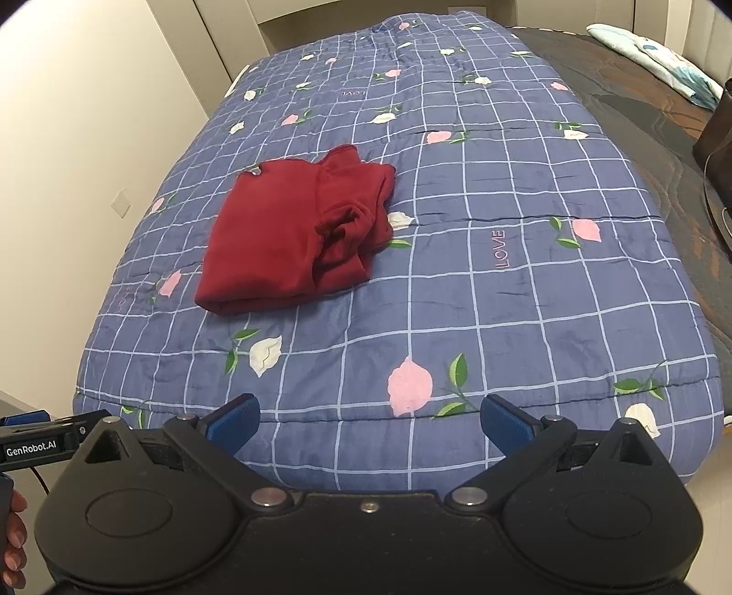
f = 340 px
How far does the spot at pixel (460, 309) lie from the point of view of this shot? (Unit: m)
The depth is 0.339 m.

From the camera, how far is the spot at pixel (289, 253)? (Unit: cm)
That's 36.6 cm.

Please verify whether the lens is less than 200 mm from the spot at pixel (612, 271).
no

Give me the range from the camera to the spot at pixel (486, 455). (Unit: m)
The camera is 0.263 m from the spot at pixel (486, 455).

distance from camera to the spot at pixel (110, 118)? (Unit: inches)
Its depth is about 39.8 in.

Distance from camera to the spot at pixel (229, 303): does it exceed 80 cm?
no

